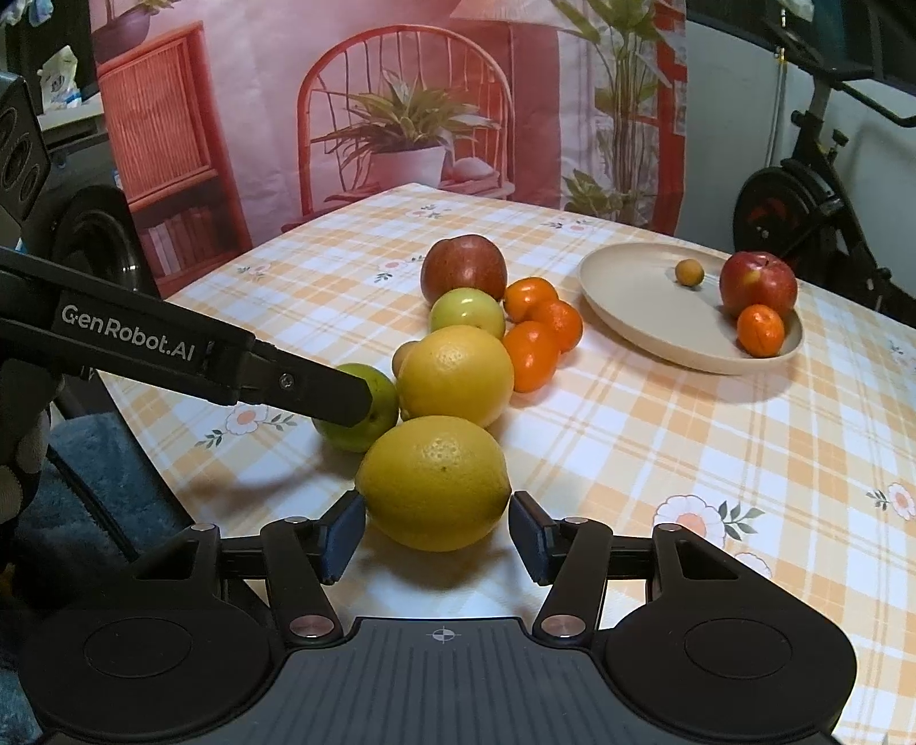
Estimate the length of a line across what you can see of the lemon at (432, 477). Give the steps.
Physical span ≈ 4.6 cm
Opposite edges: (406, 421), (465, 545)
Span in pixels = √((465 - 406)² + (545 - 421)²) = 137 px
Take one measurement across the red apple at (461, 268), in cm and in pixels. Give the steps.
Physical span ≈ 6.1 cm
Opposite edges: (421, 270), (505, 266)
Span in pixels = √((505 - 421)² + (270 - 266)²) = 84 px
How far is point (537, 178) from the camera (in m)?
0.800
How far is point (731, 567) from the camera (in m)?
0.064
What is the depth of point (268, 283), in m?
0.419
